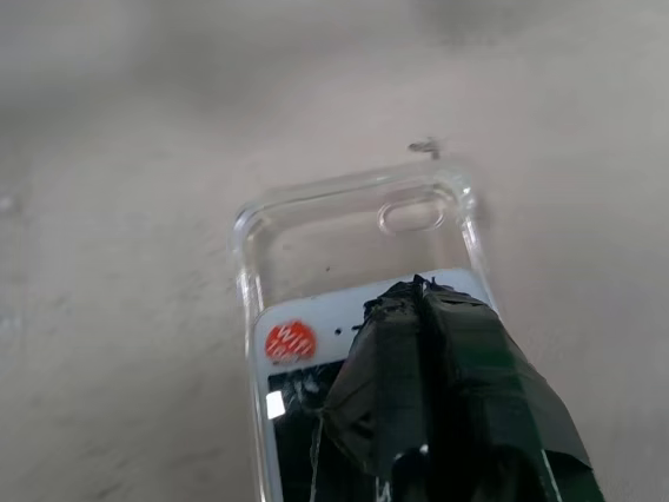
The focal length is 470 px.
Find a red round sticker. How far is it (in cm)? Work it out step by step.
Pixel: (291, 342)
Edges: (265, 346), (315, 336)
Apparent span = √((315 − 265)² + (346 − 336)²) = 51 px
Physical span ≈ 1.0 cm
Distance = focal length × physical span ÷ apparent span = 470 × 1.0 ÷ 51 = 9.2 cm
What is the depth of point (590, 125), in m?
0.115
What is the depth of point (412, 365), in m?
0.065
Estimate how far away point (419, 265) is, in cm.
10.8
